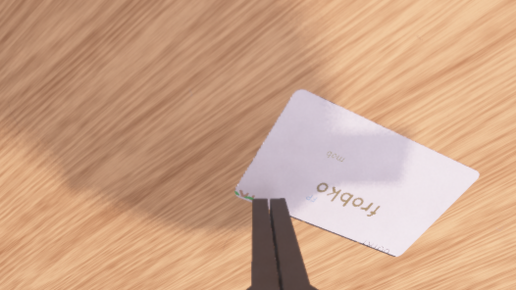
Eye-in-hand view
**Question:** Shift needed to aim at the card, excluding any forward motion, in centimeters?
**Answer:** Right: 3.4 cm / up: 0.9 cm

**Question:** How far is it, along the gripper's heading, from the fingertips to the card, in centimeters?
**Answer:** 1.0 cm

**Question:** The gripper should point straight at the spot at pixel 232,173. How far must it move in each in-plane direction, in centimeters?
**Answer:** Left: 1.4 cm / up: 1.0 cm

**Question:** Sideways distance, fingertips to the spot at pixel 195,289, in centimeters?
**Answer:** Left: 3.3 cm

